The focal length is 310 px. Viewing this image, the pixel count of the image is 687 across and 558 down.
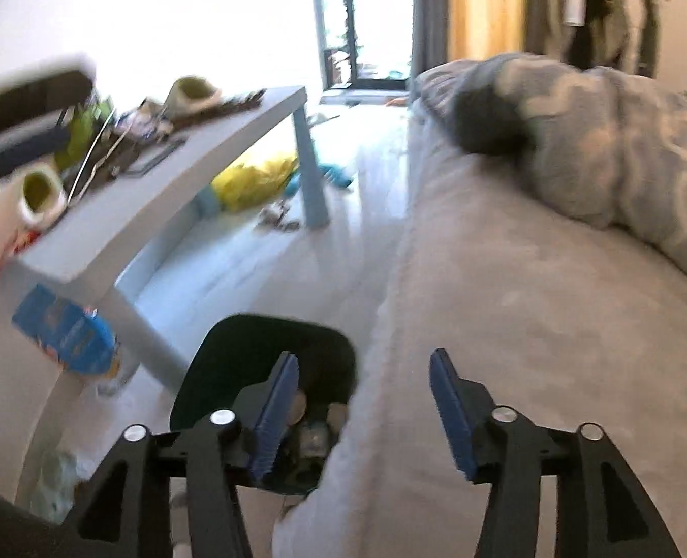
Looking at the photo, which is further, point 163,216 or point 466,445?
point 163,216

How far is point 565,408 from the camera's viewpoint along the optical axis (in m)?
0.138

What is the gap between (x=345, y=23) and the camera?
1645 mm

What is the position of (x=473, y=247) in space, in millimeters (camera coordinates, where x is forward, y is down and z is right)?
(243, -26, 108)

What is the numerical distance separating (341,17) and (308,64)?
458 mm

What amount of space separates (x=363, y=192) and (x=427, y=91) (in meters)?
0.624

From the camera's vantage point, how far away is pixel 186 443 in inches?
2.63

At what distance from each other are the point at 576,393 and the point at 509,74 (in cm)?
27.2

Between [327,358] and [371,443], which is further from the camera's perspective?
[327,358]

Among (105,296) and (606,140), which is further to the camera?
(105,296)

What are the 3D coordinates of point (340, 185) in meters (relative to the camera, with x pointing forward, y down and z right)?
(1.147, -0.352, -0.013)

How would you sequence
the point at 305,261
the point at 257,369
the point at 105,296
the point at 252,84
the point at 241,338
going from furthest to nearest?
the point at 252,84
the point at 305,261
the point at 257,369
the point at 241,338
the point at 105,296

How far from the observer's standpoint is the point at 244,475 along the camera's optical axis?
0.205 ft

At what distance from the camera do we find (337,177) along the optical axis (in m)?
1.152

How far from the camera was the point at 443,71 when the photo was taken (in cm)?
53.8

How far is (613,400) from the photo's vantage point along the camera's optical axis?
13.2 cm

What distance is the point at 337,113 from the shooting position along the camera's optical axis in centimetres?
181.6

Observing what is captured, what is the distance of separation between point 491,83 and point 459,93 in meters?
0.056

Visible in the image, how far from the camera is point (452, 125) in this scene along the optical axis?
0.352 m

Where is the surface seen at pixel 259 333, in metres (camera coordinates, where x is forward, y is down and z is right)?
(0.444, 0.079, -0.123)

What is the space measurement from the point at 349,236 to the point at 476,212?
27.39 inches

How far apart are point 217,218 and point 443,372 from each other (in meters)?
1.167

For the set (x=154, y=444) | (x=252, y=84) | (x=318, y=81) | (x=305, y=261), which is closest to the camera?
(x=154, y=444)
